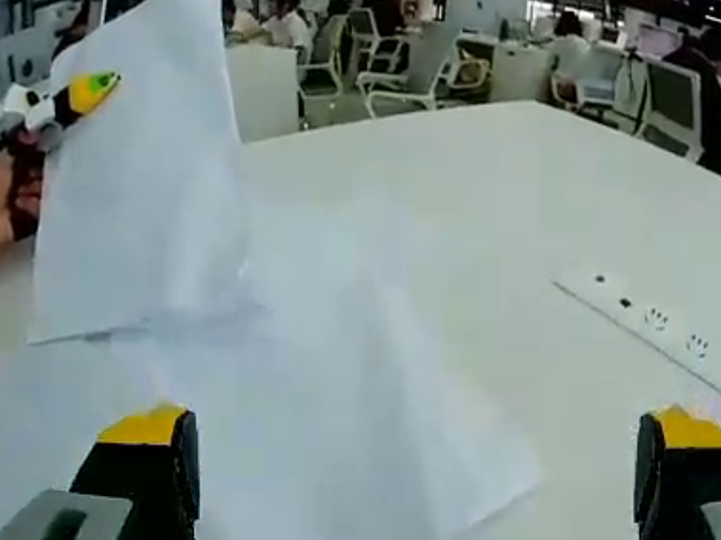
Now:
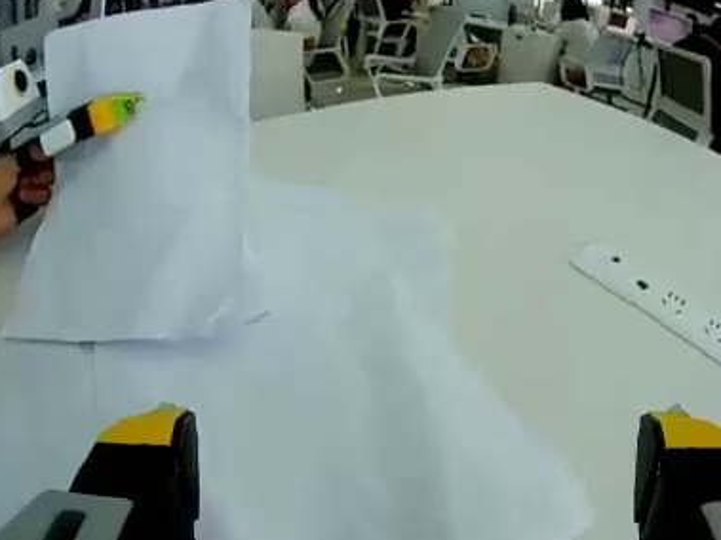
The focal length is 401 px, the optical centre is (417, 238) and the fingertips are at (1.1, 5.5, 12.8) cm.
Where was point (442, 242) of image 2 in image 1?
[427, 256]
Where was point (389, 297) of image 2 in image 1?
[372, 298]
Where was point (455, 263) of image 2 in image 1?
[444, 281]
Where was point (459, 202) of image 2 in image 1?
[450, 222]
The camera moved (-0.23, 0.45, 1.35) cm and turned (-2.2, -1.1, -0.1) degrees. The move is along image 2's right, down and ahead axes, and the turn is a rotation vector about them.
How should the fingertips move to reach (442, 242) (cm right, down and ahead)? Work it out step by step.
In image 1: (427, 256)
Lens distortion: small
With the camera's turn undone = (427, 256) rotated by (2.2, 1.1, 0.1) degrees = (435, 241)
Shift in x = 435 − 442 = -7 px, too small to triangulate
Estimated depth ≈ 30.9 cm
Right of the camera = (x − centre x) × depth / focal length = (442 − 417) × 30.9 / 401 = 1.9 cm
Down from the camera = (y − centre y) × depth / focal length = (242 − 238) × 30.9 / 401 = 0.3 cm
Offset = (right, down, depth) − fingertips = (1.9, 0.3, 30.9) − (1.1, 5.5, 12.8) = (0.8, -5.2, 18.1) cm
Between the fingers? no
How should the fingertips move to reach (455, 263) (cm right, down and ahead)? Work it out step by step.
In image 1: (444, 281)
Lens distortion: small
With the camera's turn undone = (444, 281) rotated by (2.2, 1.1, 0.1) degrees = (452, 266)
Shift in x = 452 − 455 = -3 px, too small to triangulate
Estimated depth ≈ 28.8 cm
Right of the camera = (x − centre x) × depth / focal length = (455 − 417) × 28.8 / 401 = 2.7 cm
Down from the camera = (y − centre y) × depth / focal length = (263 − 238) × 28.8 / 401 = 1.8 cm
Offset = (right, down, depth) − fingertips = (2.7, 1.8, 28.8) − (1.1, 5.5, 12.8) = (1.6, -3.7, 16.0) cm
Between the fingers? no
